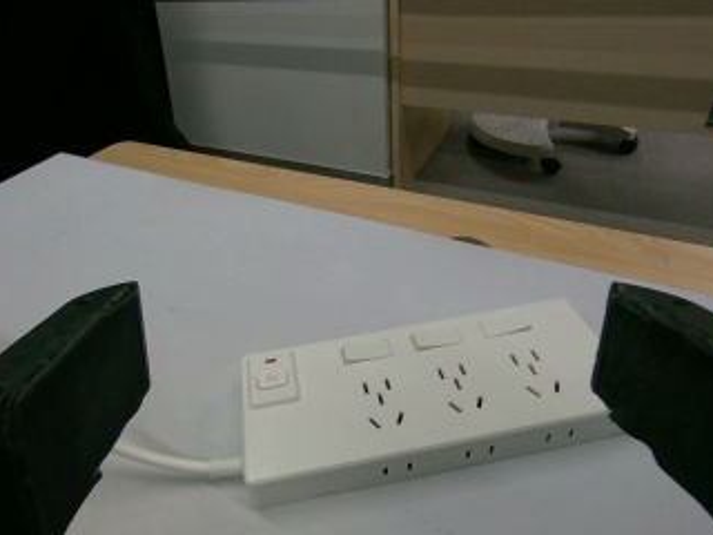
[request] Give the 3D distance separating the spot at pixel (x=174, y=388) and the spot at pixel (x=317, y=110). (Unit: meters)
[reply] Roughly 1.442 meters.
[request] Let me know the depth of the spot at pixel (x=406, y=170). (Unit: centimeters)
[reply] Roughly 171.9 centimeters.
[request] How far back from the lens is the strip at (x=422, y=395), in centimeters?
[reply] Roughly 26.8 centimeters.
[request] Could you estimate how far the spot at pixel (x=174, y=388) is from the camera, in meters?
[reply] Roughly 0.308 meters.
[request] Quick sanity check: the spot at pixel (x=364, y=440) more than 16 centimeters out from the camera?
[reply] Yes.
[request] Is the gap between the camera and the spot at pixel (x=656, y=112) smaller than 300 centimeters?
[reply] Yes.
